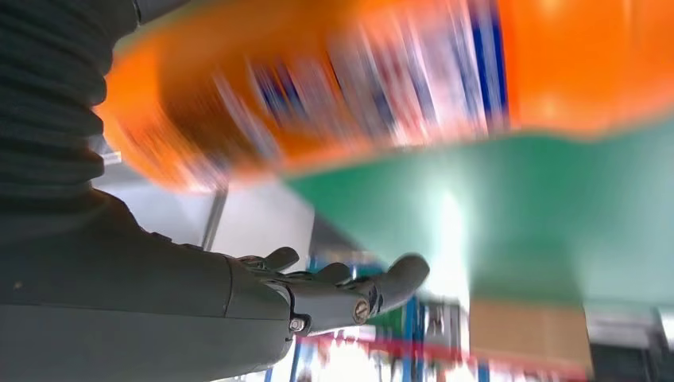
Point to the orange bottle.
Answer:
[382,79]

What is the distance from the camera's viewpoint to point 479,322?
71.0 centimetres
